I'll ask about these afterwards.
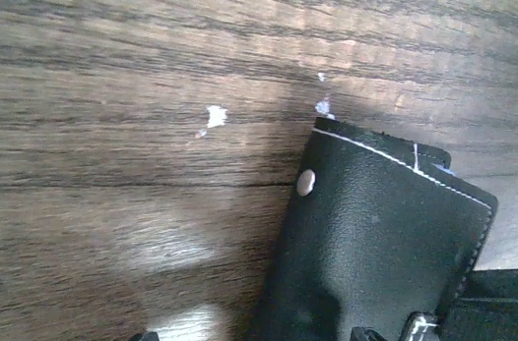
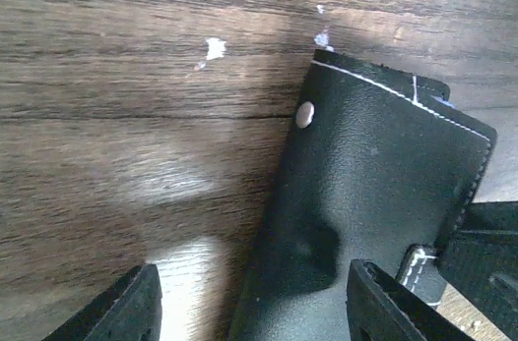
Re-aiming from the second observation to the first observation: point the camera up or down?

up

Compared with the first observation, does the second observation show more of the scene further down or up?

down

